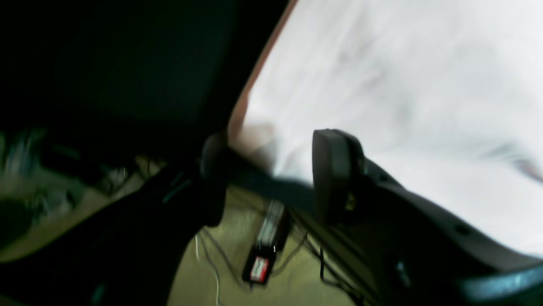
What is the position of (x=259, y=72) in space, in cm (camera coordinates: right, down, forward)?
(-0.9, -4.5, 12.5)

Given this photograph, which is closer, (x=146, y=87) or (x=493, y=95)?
(x=146, y=87)

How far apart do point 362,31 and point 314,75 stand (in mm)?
42

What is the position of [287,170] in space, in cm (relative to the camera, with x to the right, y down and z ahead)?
(0.7, 0.9, 14.3)

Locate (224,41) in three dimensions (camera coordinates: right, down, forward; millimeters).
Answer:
(-27, -59, 120)

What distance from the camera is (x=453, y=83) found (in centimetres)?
16.3

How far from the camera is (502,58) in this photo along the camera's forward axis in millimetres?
164

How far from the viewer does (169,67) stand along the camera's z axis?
11.6 centimetres

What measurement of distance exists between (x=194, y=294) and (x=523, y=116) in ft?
3.554

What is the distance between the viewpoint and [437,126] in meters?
0.162

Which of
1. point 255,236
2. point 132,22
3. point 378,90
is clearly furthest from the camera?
point 255,236

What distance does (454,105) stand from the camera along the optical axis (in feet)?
0.542

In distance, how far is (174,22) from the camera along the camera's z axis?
0.114 m

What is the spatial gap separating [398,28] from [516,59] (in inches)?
4.01

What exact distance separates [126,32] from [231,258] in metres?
0.960

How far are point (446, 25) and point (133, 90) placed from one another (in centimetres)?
19.5

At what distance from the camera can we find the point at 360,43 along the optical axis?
142 millimetres

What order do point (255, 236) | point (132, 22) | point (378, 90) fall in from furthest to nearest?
point (255, 236)
point (378, 90)
point (132, 22)

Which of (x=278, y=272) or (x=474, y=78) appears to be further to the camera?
(x=278, y=272)

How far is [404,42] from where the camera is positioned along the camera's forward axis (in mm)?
149

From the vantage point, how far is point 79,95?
4.29 inches

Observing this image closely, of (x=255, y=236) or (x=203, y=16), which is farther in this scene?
(x=255, y=236)

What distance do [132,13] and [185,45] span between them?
0.087 feet
